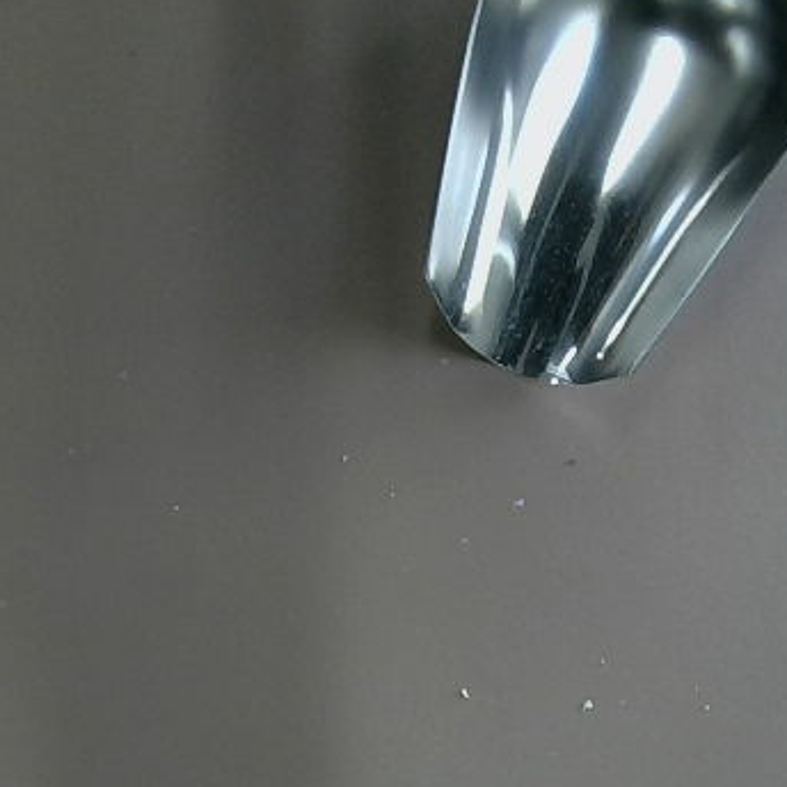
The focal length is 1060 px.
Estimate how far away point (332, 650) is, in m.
0.33
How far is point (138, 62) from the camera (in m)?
0.32
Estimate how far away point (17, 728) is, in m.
0.33
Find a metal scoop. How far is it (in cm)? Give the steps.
Position in the image: (630, 104)
Opposite edges: (453, 130), (759, 188)
Span in the image = sqrt((759 - 453)^2 + (188 - 130)^2) = 311 px
True span: about 8.9 cm
Depth = focal length * true span / span in the image = 1060 * 8.9 / 311 = 30.3 cm
